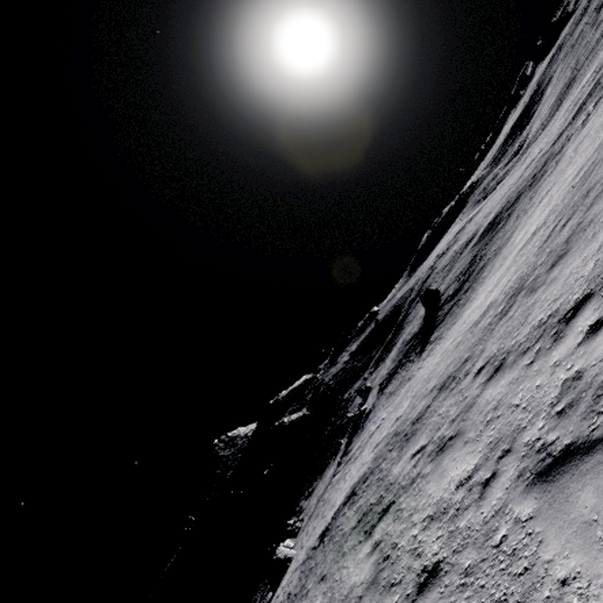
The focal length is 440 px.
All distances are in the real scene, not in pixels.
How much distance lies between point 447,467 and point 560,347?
2742 millimetres

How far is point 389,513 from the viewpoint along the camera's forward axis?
836cm

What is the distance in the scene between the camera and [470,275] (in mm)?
23780

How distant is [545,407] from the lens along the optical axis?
15.6ft

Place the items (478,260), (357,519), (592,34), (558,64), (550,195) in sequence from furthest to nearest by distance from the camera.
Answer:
(558,64) → (592,34) → (478,260) → (550,195) → (357,519)

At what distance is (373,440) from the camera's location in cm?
1888

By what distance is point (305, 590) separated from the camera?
12043 mm

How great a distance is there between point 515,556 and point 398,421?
40.0 feet

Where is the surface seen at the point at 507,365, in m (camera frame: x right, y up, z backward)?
(3.64, -1.13, -7.18)

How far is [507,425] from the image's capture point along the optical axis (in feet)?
18.1

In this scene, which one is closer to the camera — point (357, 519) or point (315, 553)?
point (357, 519)

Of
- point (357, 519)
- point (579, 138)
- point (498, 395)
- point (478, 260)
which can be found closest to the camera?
point (498, 395)

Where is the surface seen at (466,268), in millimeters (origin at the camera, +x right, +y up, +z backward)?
(10326, 1964, -25964)

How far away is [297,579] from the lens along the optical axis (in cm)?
1493

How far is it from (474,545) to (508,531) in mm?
628

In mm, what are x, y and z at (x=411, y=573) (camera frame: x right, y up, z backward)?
(1505, -3667, -5466)

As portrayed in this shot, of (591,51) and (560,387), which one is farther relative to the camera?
(591,51)

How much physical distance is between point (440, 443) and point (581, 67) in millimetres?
40692

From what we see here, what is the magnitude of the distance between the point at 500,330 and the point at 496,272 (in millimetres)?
8909

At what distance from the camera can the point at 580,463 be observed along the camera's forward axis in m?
3.46

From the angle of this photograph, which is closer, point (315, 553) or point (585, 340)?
point (585, 340)

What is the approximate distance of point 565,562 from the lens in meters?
2.90

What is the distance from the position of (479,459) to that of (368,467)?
10106 mm
